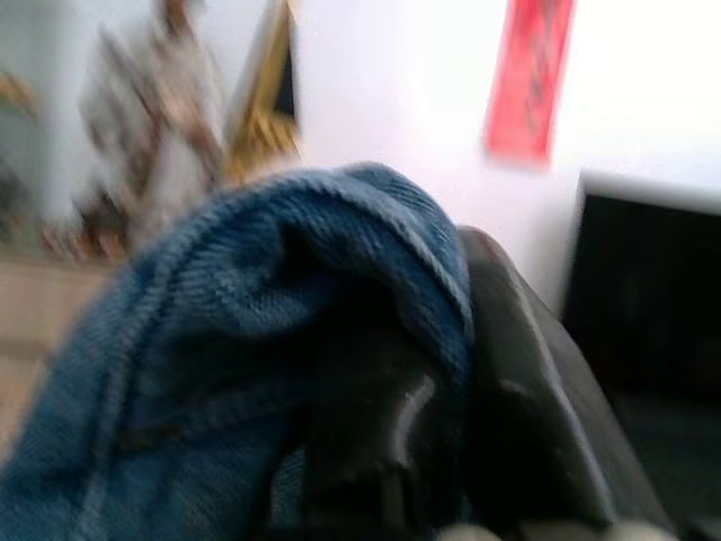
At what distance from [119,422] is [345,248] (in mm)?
44

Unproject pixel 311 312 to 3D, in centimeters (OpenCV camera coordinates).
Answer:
(-0.7, 0.7, 6.7)

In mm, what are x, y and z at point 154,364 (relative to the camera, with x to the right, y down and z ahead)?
(-31, 15, 68)

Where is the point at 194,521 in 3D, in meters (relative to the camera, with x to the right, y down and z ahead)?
(-0.025, 0.040, 0.070)

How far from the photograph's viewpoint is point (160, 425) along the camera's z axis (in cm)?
6.9

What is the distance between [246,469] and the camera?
0.231ft

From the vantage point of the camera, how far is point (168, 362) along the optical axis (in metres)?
0.068

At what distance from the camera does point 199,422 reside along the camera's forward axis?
7.0cm

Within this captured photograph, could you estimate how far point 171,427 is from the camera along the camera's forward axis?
69 mm

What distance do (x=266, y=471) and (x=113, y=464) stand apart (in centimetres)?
2.3

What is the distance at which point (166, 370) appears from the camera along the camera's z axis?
0.069m

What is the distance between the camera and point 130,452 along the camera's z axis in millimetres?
69

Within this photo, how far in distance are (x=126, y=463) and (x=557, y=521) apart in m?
0.069

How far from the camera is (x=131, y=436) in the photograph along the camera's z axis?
0.069 meters

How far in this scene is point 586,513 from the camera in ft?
0.232
